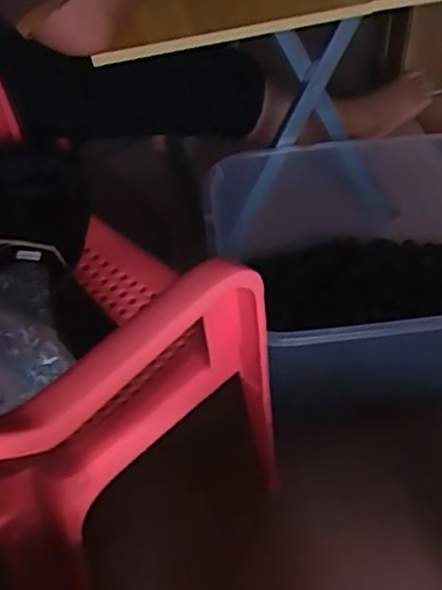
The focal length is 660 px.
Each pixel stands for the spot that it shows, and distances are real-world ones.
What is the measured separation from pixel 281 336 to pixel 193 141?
551 mm

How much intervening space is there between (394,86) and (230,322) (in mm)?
910

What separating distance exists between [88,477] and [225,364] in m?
0.166

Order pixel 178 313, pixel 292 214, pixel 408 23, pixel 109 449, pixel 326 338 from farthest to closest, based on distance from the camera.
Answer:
pixel 408 23
pixel 292 214
pixel 326 338
pixel 109 449
pixel 178 313

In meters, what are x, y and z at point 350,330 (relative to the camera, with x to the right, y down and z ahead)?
(0.153, 0.042, 0.769)

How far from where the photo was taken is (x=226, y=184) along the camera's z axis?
0.992 m

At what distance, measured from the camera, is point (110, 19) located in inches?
23.63

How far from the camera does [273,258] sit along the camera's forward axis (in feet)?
3.681

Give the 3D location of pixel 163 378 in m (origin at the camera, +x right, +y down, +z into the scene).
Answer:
(-0.056, 0.083, 0.667)

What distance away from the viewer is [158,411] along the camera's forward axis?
646mm

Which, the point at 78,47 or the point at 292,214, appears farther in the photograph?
the point at 292,214

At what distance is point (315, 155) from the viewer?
998 mm

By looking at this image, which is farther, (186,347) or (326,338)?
(326,338)

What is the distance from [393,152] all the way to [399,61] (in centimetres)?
47.5

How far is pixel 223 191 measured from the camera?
0.996 meters

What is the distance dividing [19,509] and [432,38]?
3.891 feet

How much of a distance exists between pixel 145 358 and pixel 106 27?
1.081 ft

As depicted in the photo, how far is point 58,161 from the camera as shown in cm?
87.9

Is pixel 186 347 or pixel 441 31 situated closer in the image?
pixel 186 347

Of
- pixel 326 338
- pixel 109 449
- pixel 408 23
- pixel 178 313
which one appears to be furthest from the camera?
pixel 408 23

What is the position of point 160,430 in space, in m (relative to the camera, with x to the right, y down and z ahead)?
(-0.058, 0.131, 0.653)

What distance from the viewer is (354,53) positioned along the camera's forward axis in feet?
4.185

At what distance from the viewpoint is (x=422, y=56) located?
1.365 meters
